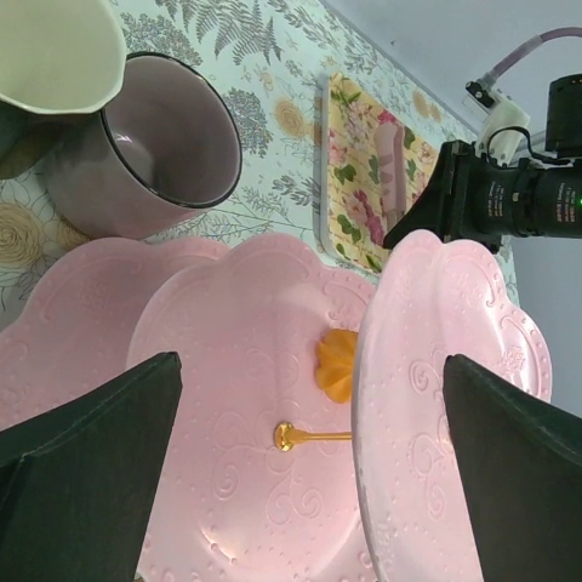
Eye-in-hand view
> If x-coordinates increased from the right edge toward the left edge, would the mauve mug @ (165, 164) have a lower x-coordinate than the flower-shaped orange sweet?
no
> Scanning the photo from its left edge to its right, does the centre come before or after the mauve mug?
after
